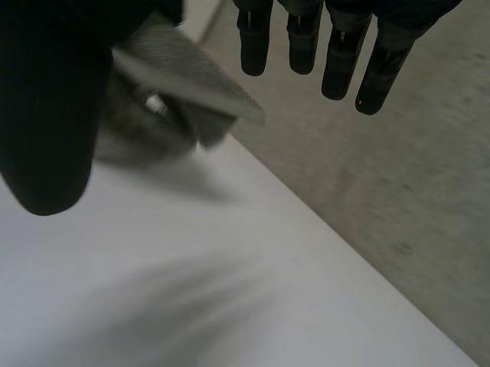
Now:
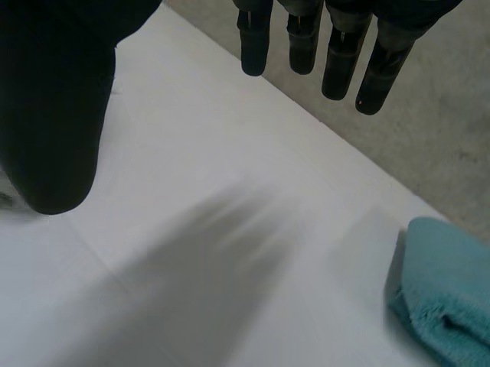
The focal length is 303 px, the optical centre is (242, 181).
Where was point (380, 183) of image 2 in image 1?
[433, 341]
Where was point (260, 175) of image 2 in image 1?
[325, 333]
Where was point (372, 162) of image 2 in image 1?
[418, 310]
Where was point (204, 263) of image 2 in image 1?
out of view
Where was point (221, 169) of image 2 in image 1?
[290, 326]
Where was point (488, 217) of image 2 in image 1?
out of view
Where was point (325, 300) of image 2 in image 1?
out of view
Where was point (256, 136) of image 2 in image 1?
[313, 280]
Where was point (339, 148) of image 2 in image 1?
[385, 292]
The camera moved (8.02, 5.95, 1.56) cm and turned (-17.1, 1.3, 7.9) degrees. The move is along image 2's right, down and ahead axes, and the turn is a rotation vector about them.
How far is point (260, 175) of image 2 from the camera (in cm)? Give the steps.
Match in image 1: (325, 333)
Lens distortion: small
Corrected for the turn = (325, 333) rotated by (17.1, -1.3, -7.9) degrees = (323, 221)
Shift in x = 323 - 260 = 63 px
Pixels from centre = 323 - 242 = 81 px
Depth = (focal length * move right - pixels from centre * move ahead) / shift = (303 * 8.02 - 81 * 1.56) / 63 = (2430.06 - 126.36) / 63 = 2303.7 / 63 = 36.6 cm
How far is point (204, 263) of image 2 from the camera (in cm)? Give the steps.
Match in image 1: out of view, so can't triangulate
Estimated depth ~ 23.5 cm
